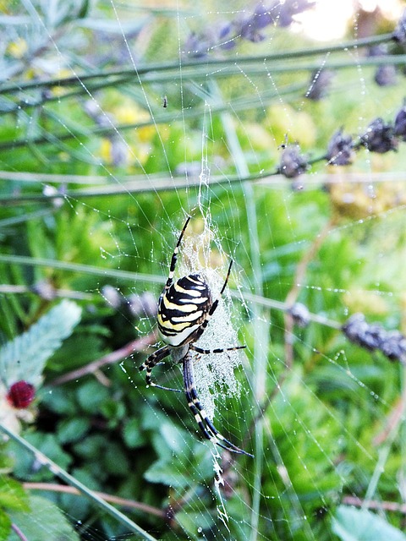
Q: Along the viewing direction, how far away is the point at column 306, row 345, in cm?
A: Maybe 20.1 centimetres.
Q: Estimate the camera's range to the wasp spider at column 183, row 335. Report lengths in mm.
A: Maybe 167 millimetres.
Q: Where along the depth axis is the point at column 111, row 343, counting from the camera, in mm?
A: Around 190 millimetres.
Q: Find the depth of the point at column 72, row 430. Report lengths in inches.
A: I'd estimate 6.7 inches.
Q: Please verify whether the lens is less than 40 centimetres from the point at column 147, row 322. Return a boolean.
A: True
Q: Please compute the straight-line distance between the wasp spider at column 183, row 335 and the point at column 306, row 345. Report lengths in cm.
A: I'd say 4.5 centimetres.
